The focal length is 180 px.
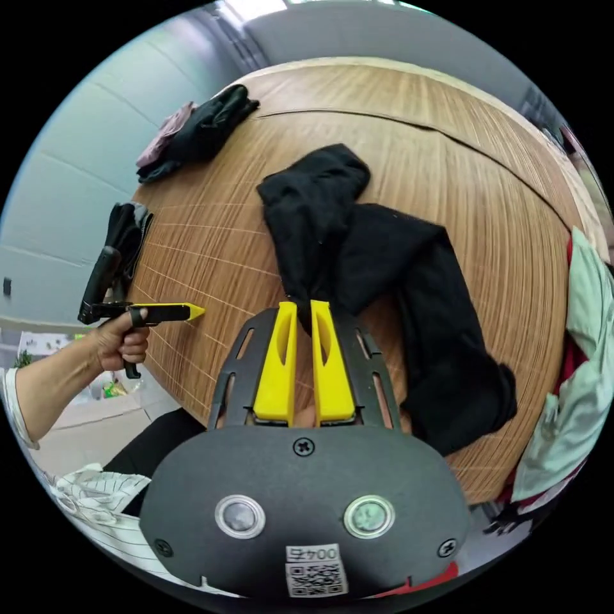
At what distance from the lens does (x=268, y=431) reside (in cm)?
4.9
